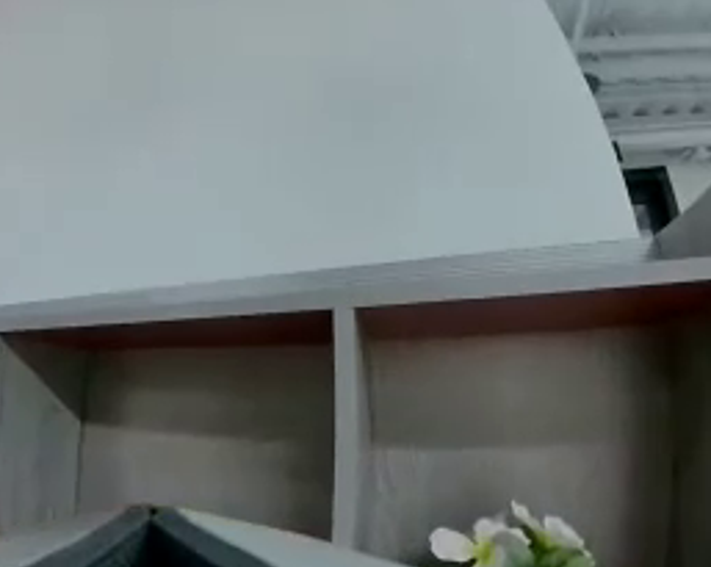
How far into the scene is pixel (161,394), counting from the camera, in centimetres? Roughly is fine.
37 cm or so.
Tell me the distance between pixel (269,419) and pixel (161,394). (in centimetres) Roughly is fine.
11 cm or so.
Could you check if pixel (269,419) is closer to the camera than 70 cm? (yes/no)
Yes
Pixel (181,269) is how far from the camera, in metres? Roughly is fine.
Its depth is about 0.41 m.
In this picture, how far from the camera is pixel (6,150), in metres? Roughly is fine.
Estimated at 0.52 m.
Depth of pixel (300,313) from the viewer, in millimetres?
248 mm, roughly.
